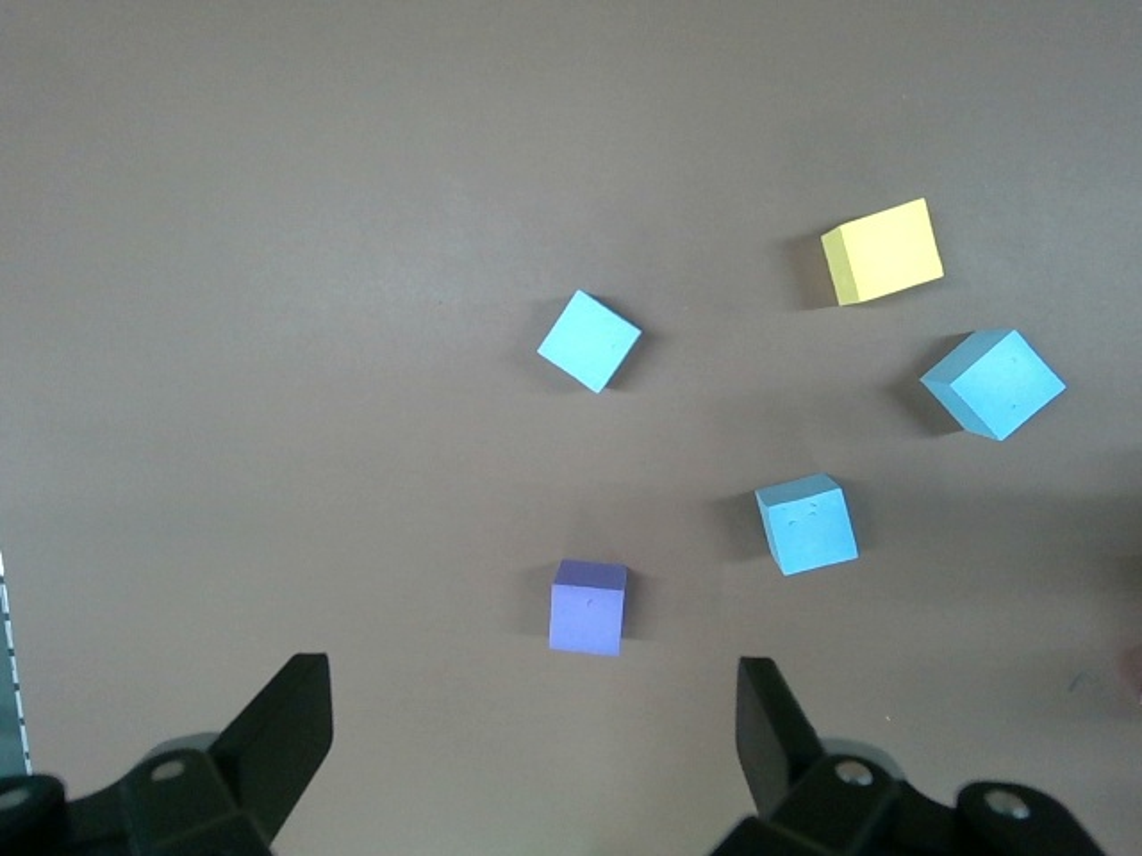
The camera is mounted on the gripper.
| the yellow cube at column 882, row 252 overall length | 8.6 cm |
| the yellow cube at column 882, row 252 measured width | 6.0 cm |
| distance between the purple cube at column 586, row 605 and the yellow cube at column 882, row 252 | 36.2 cm |
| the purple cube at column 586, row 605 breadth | 6.2 cm |
